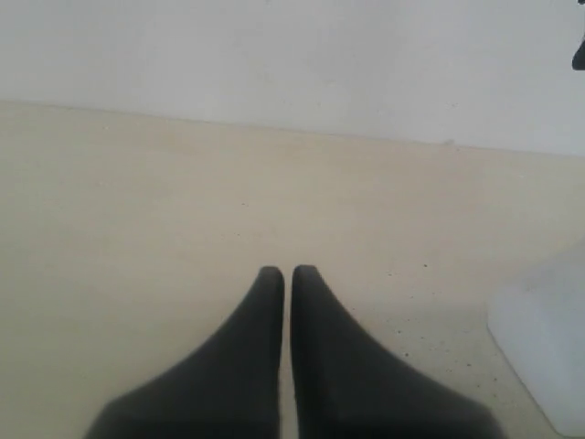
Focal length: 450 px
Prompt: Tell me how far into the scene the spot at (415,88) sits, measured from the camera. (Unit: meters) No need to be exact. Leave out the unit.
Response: 0.67

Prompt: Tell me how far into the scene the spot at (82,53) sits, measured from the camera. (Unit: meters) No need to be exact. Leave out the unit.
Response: 0.61

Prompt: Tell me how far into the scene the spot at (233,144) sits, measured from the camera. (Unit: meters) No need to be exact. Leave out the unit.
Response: 0.63

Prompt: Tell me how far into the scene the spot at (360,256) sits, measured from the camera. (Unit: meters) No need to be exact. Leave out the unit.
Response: 0.45

